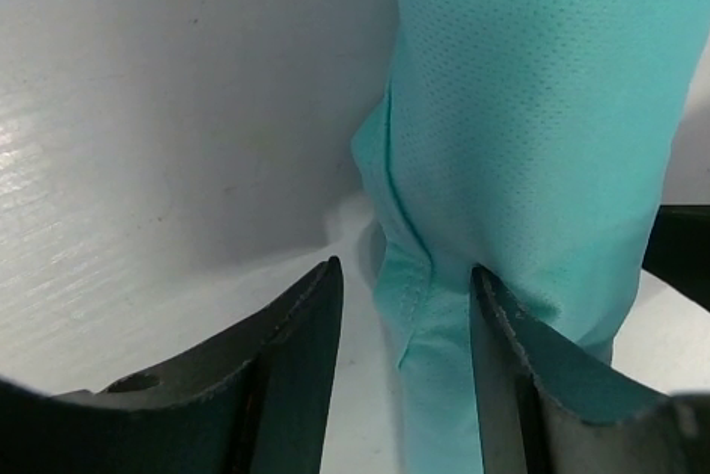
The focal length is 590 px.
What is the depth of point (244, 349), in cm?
8.9
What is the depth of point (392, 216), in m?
0.149
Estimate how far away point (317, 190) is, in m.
0.151
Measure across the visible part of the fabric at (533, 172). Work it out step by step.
True size ~ 7.5 cm
Edge pixels: (369, 120), (655, 211)
Apparent size = sqrt((655 - 369)**2 + (211 - 120)**2) = 300 px
